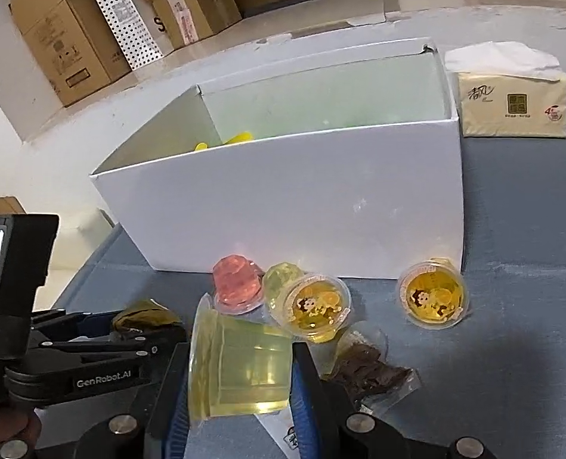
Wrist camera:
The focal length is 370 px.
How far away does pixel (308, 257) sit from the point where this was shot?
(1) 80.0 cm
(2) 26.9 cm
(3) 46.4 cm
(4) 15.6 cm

2

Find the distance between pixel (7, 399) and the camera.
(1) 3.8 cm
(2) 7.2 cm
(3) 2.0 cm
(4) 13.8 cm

4

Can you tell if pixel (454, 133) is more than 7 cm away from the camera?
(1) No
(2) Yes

2

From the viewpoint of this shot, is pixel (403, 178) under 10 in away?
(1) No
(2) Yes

2

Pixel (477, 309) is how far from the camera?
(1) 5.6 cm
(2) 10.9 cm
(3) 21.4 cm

3

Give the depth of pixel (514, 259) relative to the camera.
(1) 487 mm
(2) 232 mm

2

